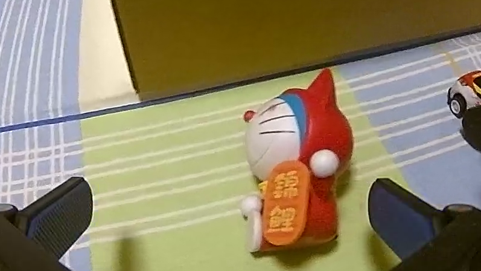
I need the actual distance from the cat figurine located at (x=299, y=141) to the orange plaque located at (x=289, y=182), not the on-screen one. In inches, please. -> 0.7 inches
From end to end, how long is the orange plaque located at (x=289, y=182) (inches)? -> 1.2 inches
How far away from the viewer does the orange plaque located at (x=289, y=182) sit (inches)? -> 6.3 inches
